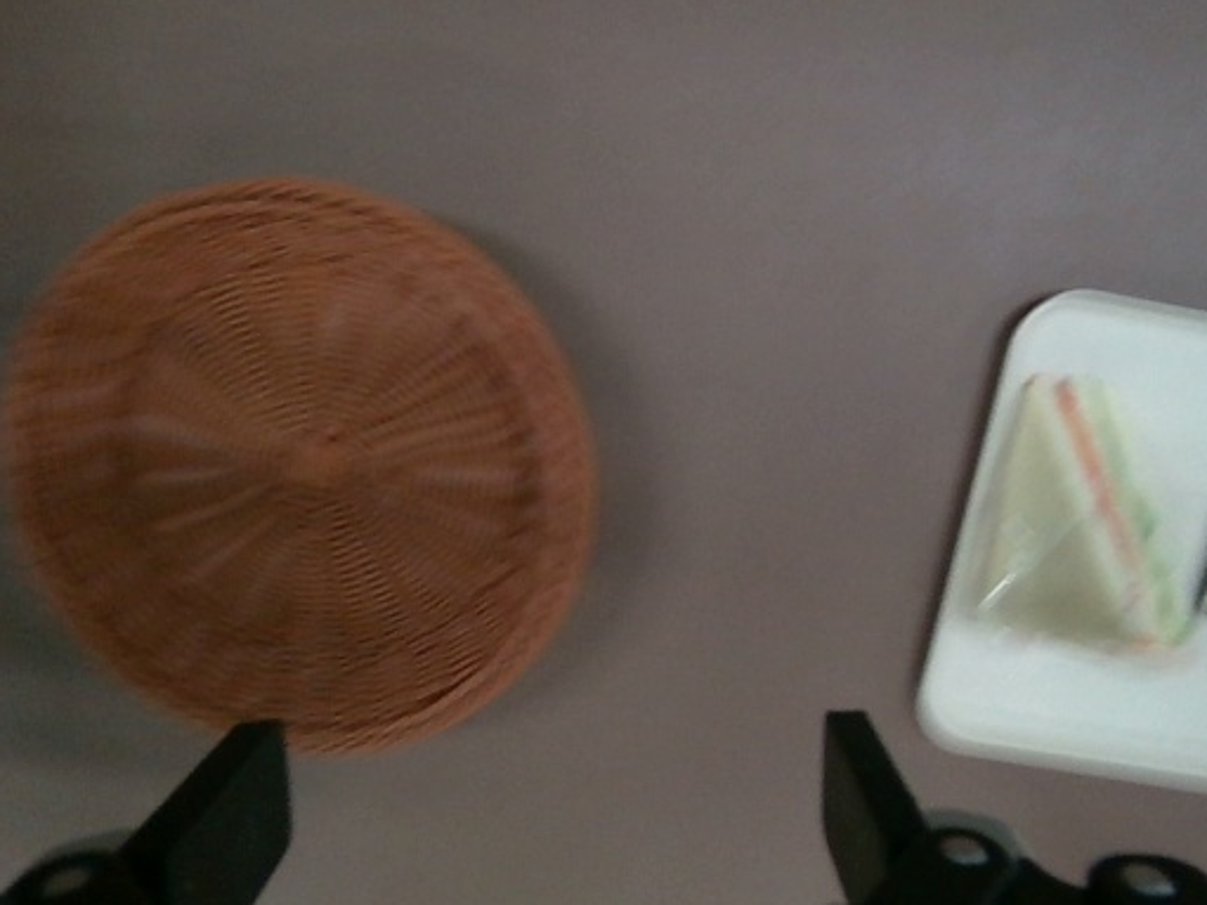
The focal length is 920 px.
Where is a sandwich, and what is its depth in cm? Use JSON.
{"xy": [1078, 523], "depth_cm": 50.6}
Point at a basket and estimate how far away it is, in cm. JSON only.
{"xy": [301, 461], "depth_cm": 48.7}
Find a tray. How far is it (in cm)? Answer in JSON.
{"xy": [1149, 724], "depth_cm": 53.3}
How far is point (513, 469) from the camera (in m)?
0.48
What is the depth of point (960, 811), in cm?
54.3
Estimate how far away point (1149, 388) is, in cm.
49.0
